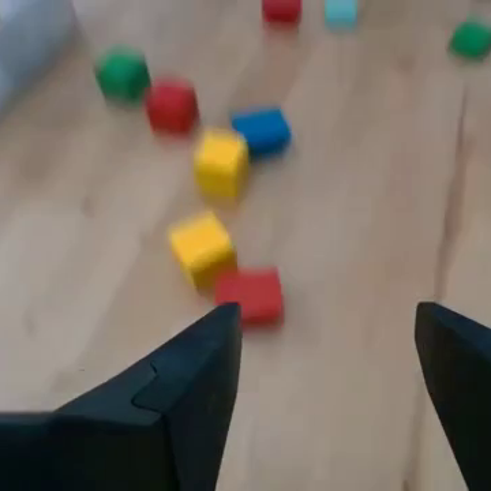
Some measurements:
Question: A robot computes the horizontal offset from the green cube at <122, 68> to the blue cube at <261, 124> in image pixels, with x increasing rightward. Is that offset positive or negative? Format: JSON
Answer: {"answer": "positive"}

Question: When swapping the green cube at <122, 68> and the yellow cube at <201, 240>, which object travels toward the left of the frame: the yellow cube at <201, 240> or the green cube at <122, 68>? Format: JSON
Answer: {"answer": "the yellow cube"}

